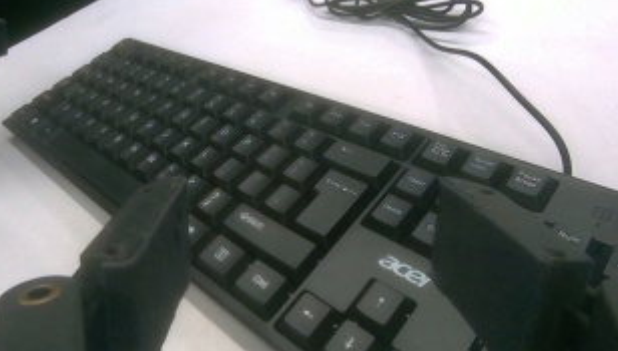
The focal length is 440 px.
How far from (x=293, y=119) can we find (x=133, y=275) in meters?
0.19

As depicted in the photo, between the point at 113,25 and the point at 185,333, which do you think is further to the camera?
the point at 113,25

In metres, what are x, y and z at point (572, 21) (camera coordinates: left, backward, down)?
(-0.174, -0.303, -0.102)

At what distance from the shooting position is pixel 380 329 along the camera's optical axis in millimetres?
156

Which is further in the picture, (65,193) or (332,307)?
(65,193)

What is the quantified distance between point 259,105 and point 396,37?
0.426 feet

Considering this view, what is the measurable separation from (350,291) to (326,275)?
0.01m

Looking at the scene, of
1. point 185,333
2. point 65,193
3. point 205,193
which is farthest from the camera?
point 65,193

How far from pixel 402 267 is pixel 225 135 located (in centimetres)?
12.4

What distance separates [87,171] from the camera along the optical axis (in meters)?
0.25

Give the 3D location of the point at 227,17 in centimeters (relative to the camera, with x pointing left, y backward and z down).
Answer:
(7.9, -41.3, -15.2)

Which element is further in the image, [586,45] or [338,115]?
[586,45]

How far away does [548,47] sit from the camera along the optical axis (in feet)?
0.94

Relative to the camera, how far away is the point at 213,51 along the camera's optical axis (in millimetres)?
369

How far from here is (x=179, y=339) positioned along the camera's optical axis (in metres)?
0.18

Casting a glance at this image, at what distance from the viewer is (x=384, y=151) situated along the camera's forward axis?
217mm

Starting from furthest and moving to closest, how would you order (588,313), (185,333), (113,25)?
(113,25) > (185,333) > (588,313)

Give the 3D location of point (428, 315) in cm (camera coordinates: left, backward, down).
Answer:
(-4.1, -15.6, 4.9)

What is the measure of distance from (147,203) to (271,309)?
9.7 centimetres

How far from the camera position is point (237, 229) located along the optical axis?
0.640 ft

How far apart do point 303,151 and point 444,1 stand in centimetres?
19.2

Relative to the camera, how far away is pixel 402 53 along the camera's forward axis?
0.31 metres

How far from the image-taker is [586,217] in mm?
171
